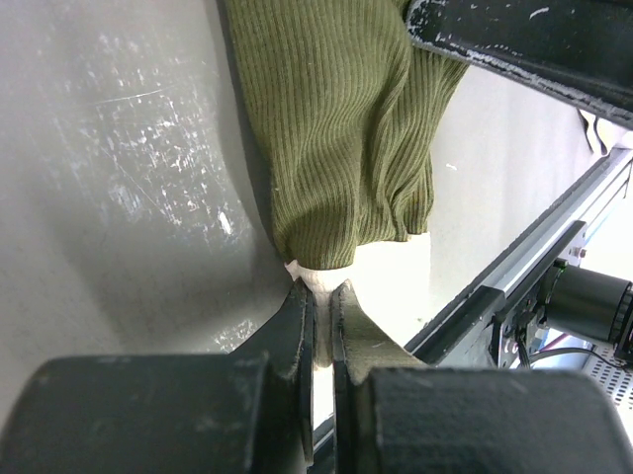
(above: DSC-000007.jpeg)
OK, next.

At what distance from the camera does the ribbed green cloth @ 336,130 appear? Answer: 12.4cm
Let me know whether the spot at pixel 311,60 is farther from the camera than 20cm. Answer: no
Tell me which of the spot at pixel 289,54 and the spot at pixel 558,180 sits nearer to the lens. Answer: the spot at pixel 289,54
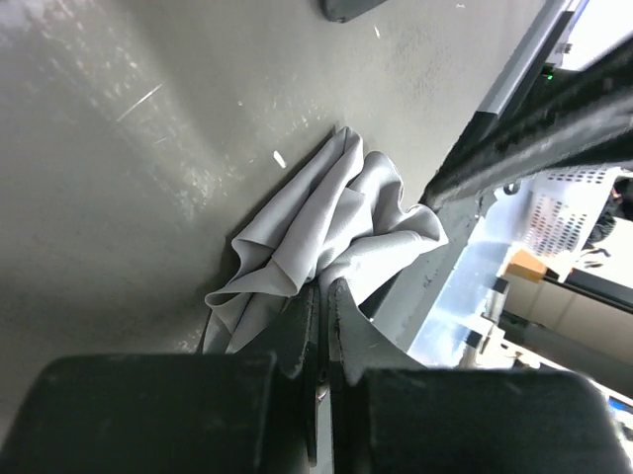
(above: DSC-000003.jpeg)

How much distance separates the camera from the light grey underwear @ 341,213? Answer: 13.4cm
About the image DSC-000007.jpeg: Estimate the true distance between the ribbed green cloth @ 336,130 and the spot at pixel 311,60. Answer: 2.4cm
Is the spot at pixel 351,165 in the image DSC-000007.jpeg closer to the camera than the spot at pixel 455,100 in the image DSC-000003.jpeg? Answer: yes
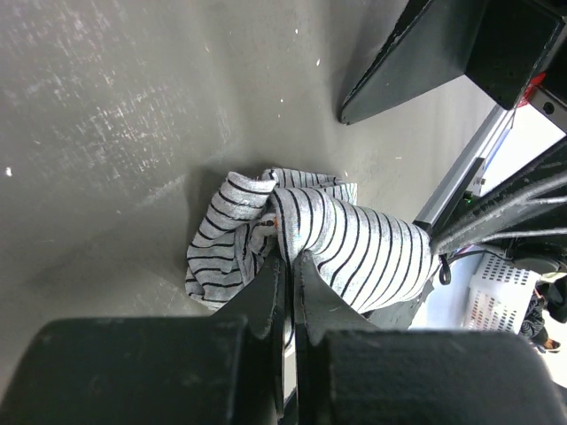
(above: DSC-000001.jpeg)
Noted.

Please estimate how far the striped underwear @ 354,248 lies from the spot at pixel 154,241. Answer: 7.9cm
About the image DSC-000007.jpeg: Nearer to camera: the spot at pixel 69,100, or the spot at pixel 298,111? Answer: the spot at pixel 69,100
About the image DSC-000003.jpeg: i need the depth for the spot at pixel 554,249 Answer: 74.0cm
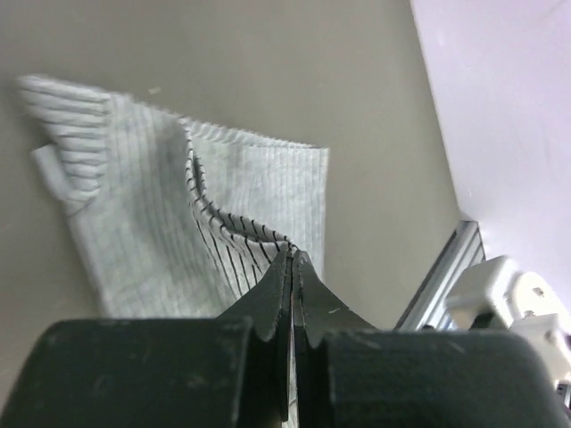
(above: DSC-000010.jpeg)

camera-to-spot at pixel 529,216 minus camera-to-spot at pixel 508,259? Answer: 33.8cm
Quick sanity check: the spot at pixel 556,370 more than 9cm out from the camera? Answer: yes
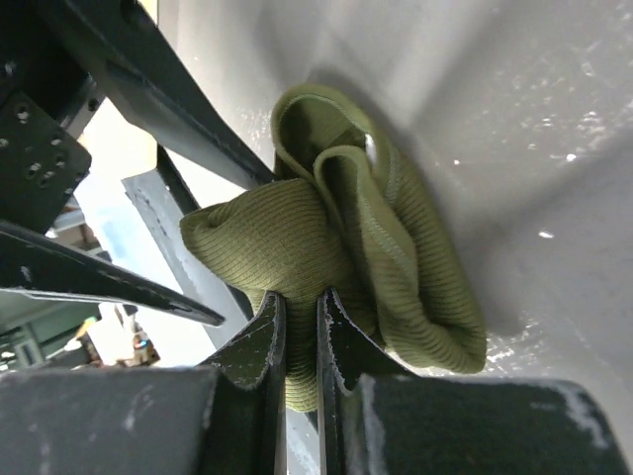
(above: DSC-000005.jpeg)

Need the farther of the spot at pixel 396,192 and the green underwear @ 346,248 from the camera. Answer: the green underwear @ 346,248
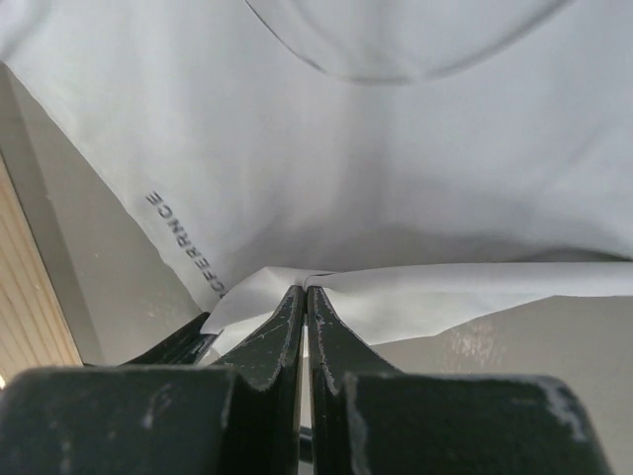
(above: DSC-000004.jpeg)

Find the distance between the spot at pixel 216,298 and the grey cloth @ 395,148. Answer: 13.0cm
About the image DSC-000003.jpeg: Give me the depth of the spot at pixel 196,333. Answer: 12.0cm
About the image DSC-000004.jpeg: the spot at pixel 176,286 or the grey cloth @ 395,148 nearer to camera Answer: the grey cloth @ 395,148
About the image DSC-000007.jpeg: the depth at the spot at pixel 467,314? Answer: 29.2cm
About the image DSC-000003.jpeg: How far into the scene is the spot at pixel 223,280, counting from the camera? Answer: 12.1cm
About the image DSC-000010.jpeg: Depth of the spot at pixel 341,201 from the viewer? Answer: 32.5cm
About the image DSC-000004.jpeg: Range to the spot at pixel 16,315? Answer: 23.1cm
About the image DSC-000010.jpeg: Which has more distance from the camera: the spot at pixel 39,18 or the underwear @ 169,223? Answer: the underwear @ 169,223
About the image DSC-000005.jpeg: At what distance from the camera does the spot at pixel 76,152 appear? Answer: 15.0cm
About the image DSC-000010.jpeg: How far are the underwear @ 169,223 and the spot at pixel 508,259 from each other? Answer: 18.4cm
